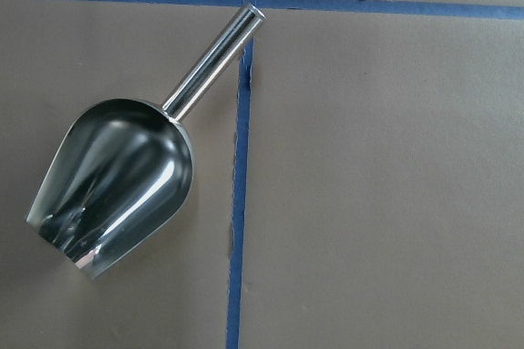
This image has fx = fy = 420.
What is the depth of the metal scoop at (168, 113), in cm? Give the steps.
True size ≈ 23.0 cm
Endpoints: (58, 247), (256, 8)
Size in the image = √((256 − 58)² + (247 − 8)²) = 310 px
Distance from the camera = focal length × true size / size in the image = 420 × 23.0 / 310 = 31.2 cm
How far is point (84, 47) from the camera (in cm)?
34.6
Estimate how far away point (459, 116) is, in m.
0.34
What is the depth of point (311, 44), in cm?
34.4
